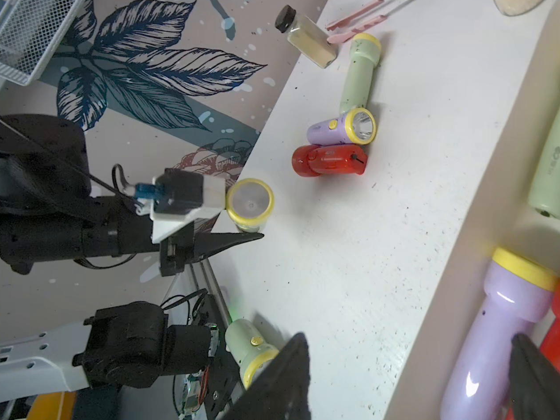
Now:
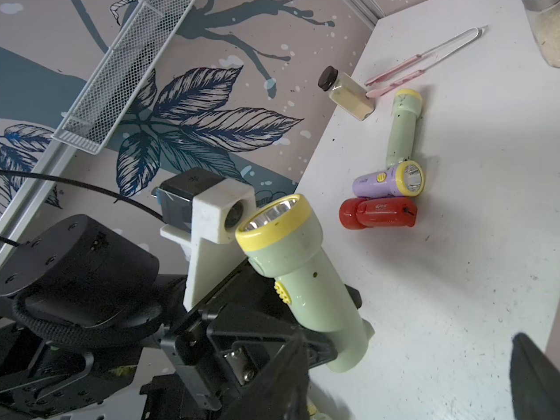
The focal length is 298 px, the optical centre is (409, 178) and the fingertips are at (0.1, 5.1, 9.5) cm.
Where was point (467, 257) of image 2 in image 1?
[407, 202]
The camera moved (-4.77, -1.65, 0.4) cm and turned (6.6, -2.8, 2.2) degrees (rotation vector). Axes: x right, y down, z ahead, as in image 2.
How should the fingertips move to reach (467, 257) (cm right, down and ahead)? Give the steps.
In image 1: (407, 202)
Lens distortion: small
Corrected for the turn = (407, 202) rotated by (-6.6, 2.8, -2.2) degrees = (423, 237)
Shift in x = 423 - 467 = -44 px
Pixels from centre = 423 - 409 = 14 px
Depth = (focal length * move right - pixels from centre * move ahead) / shift = (298 * (-4.77) - 14 * 0.4) / (-44) = (-1421.46 - 5.6) / (-44) = -1427.06 / (-44) = 32.4 cm
Right of the camera ~ 6.4 cm
Down from the camera ~ 8.0 cm
From the fingertips = (right, down, depth) - fingertips = (6.4, 8.0, 32.4) - (0.1, 5.1, 9.5) = (6.3, 2.9, 22.9) cm
If I closed now, would that point be between the fingertips? no
